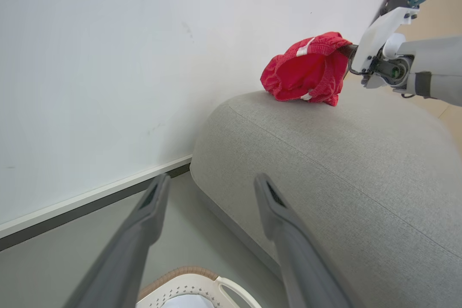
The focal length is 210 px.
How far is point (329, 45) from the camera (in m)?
0.39
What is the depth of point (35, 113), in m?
0.34
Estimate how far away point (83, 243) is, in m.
0.48
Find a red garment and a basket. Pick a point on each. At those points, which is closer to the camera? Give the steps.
Red garment: pixel (304, 73), depth ≈ 44.4 cm
Basket: pixel (190, 280), depth ≈ 35.0 cm
Comparison: 35.0 < 44.4
Closer: basket
